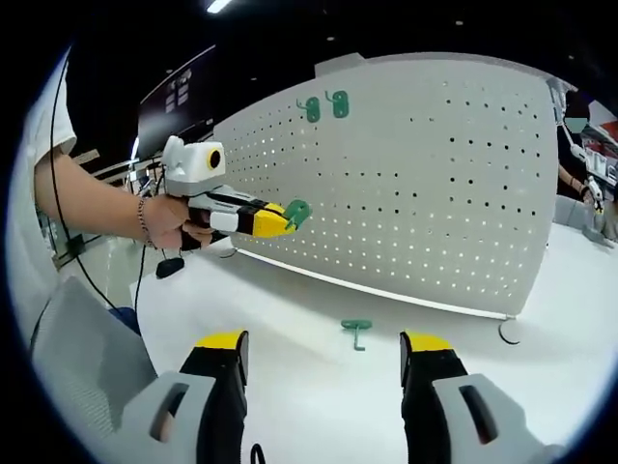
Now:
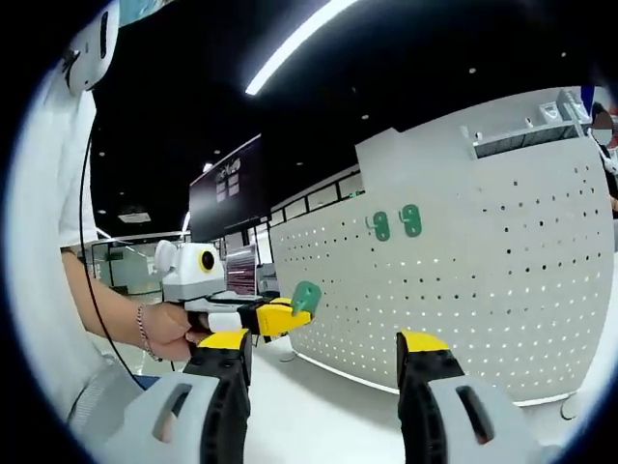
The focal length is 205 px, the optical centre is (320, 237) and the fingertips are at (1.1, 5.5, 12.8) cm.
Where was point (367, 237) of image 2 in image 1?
[299, 120]
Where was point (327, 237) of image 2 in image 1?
[264, 123]
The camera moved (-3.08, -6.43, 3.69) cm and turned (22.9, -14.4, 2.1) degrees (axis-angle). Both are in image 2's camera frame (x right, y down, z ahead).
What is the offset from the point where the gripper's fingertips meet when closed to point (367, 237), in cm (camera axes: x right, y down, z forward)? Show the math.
In image 1: (299, 120)
Lens distortion: too large to triangulate
Depth by eye ≈ 32.5 cm
Right of the camera = (x − centre x) × depth / focal length = (367 − 320) × 32.5 / 205 = 7.5 cm
Down from the camera = (y − centre y) × depth / focal length = (237 − 237) × 32.5 / 205 = 0.0 cm
From the fingertips = (right, down, depth) − fingertips = (7.5, 0.0, 32.5) − (1.1, 5.5, 12.8) = (6.4, -5.5, 19.7) cm
Would closing now pinch that exact spot? no
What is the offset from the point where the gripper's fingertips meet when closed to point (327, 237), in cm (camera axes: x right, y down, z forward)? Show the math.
In image 1: (264, 123)
Lens distortion: too large to triangulate
Depth by eye ≈ 39.1 cm
Right of the camera = (x − centre x) × depth / focal length = (327 − 320) × 39.1 / 205 = 1.3 cm
Down from the camera = (y − centre y) × depth / focal length = (237 − 237) × 39.1 / 205 = 0.0 cm
From the fingertips = (right, down, depth) − fingertips = (1.3, 0.0, 39.1) − (1.1, 5.5, 12.8) = (0.2, -5.5, 26.3) cm
Would closing now pinch that exact spot? no
